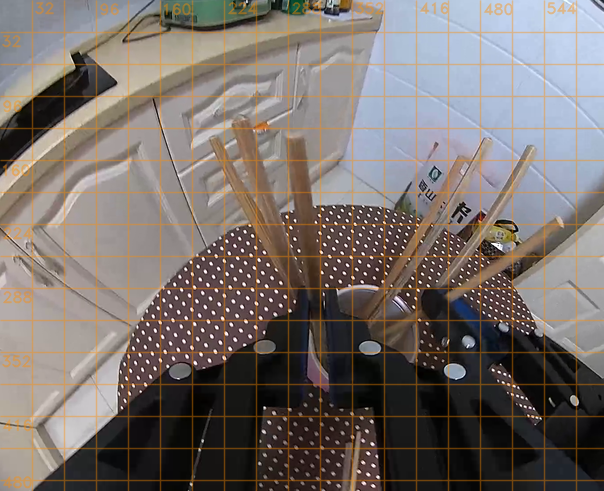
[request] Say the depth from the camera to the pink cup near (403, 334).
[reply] 188 millimetres.
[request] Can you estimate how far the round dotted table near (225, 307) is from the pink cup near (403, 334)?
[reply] 184 millimetres.
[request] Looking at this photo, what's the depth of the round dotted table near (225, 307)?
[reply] 284 millimetres.
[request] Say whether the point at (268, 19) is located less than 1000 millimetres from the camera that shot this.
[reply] Yes.
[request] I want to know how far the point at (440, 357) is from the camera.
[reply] 267 millimetres.
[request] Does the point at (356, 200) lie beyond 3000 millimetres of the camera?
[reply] No.
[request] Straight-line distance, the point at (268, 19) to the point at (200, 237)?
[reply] 691 millimetres.
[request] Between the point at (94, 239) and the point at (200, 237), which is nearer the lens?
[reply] The point at (94, 239).
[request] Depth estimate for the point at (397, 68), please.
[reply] 780 millimetres.
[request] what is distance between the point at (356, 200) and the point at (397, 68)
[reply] 632 millimetres.
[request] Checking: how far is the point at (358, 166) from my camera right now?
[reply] 1247 millimetres.
